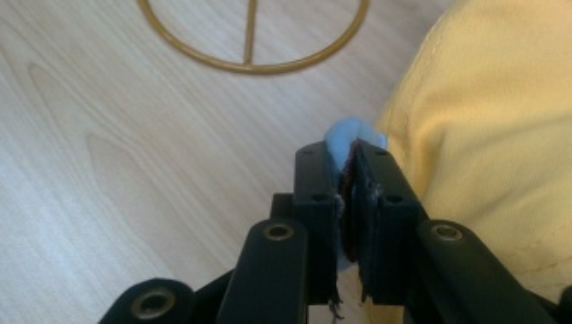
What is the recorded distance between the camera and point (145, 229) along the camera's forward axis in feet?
0.65

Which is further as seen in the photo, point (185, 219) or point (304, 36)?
point (304, 36)

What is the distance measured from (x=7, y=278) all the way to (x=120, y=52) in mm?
137

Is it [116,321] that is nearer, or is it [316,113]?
[116,321]

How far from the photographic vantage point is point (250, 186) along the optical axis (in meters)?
0.21

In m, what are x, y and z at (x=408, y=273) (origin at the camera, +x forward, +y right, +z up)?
(0.080, 0.027, -0.024)

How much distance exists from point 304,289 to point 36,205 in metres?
0.19

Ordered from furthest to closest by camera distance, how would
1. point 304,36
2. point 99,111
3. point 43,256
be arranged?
point 304,36 → point 99,111 → point 43,256

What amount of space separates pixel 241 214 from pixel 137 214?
5.5 cm

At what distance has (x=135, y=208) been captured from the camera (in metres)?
0.20

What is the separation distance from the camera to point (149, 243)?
196 millimetres

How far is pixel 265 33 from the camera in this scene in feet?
0.80

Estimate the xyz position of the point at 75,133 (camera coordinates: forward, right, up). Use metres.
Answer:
(0.212, -0.117, 0.016)

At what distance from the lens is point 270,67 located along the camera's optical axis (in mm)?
232

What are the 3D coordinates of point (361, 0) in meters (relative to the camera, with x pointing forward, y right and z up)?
(0.258, 0.053, 0.114)

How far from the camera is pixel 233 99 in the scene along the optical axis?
22.6 centimetres

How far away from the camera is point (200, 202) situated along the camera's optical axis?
0.20 m

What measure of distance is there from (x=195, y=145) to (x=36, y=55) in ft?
0.37

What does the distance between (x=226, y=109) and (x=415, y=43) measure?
13.9 centimetres

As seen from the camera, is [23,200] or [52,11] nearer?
[23,200]

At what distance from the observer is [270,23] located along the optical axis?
24.7 centimetres

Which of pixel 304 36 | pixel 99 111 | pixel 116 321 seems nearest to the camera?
pixel 116 321

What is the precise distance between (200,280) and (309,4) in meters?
0.19
